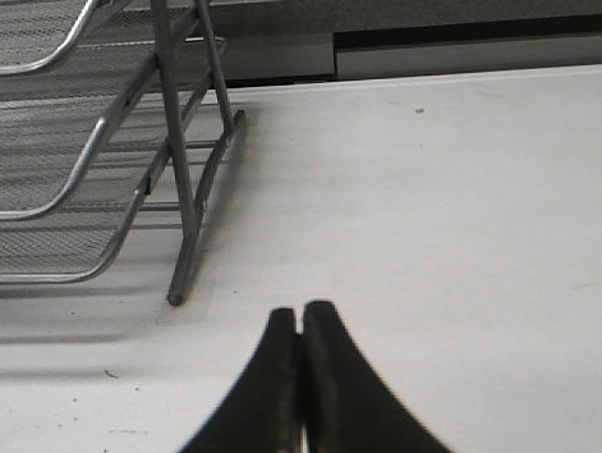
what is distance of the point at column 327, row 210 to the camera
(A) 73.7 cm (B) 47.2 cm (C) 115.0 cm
B
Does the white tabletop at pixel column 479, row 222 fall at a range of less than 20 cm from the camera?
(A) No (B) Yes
A
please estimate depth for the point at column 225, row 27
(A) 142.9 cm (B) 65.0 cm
B
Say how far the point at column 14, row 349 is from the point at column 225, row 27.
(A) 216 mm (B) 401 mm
B
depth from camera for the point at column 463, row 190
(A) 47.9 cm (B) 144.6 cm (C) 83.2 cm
A
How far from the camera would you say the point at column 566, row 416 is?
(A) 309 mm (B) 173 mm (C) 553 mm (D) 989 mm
A
